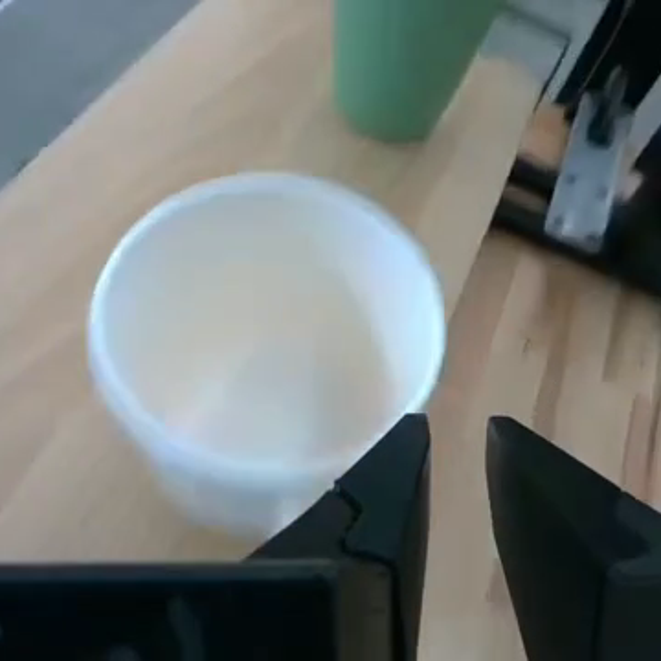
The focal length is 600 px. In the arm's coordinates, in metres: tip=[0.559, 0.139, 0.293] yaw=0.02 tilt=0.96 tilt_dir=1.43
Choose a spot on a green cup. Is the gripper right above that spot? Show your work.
Green cup: at (406, 39)
Spot straight below the gripper: (359, 581)
Error right in the picture ≈ 0.000 m
Error up in the picture ≈ 0.205 m
Picture right, in the arm's axes = (cos(yaw), sin(yaw)) = (cos(0.02), sin(0.02)) = (1.000, 0.020)
Picture up, in the arm's axes = (-sin(yaw), cos(yaw)) = (-0.020, 1.000)
Move = error right · picture right + error up · picture up = 0.000 · (1.000, 0.020) + 0.205 · (-0.020, 1.000) = (-0.004, 0.205) m
Goal = tip + move = (0.559, 0.139) + (-0.004, 0.205) = (0.555, 0.344) m
Distance to move = √((-0.004)² + 0.205²) = 0.205 m
Lined up (within 0.02 m)? 0.205 ≥ 0.02, so no
